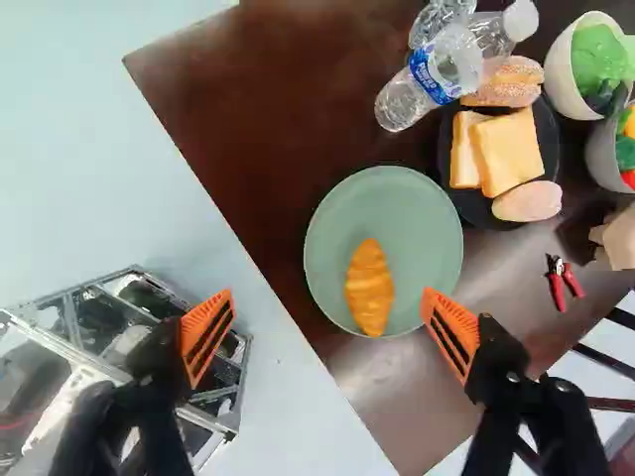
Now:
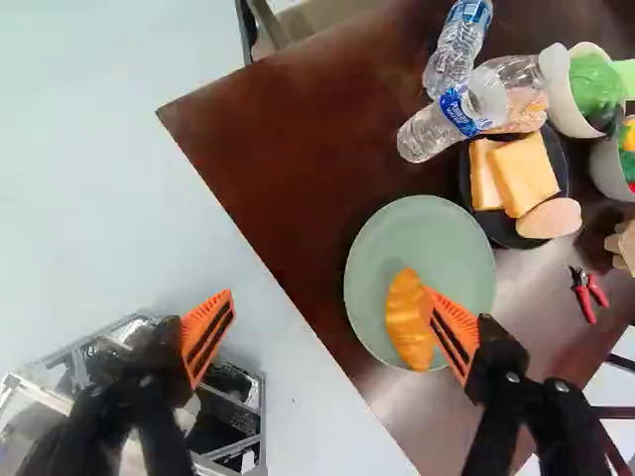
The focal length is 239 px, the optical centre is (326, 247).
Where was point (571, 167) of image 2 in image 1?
[563, 149]
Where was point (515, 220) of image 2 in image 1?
[491, 200]
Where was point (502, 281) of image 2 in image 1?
[470, 261]
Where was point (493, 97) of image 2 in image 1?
[462, 60]
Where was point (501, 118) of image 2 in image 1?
[472, 85]
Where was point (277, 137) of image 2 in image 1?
[246, 93]
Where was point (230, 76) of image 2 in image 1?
[202, 24]
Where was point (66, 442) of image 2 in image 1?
on the gripper
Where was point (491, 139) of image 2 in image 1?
[477, 112]
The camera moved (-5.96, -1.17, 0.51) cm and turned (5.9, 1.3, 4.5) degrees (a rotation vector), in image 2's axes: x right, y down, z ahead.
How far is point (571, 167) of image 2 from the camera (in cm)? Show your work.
Match in image 1: (563, 149)
Lens distortion: small
Without the rotation = (563, 149) rotated by (-5.9, -1.3, -4.5) degrees = (537, 162)
Shift in x = 537 - 571 = -34 px
Pixels from centre = 537 - 326 = 211 px
Depth = (focal length × move right - pixels from centre × move ahead) / shift = (239 × (-5.96) - 211 × 0.51) / (-34) = (-1424.44 - 107.61) / (-34) = -1532.05 / (-34) = 45.1 cm
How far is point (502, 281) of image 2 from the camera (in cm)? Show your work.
Match in image 1: (470, 261)
Lens distortion: small
Without the rotation = (470, 261) rotated by (-5.9, -1.3, -4.5) degrees = (466, 274)
Shift in x = 466 - 502 = -36 px
Pixels from centre = 466 - 326 = 140 px
Depth = (focal length × move right - pixels from centre × move ahead) / shift = (239 × (-5.96) - 140 × 0.51) / (-36) = (-1424.44 - 71.4) / (-36) = -1495.84 / (-36) = 41.6 cm
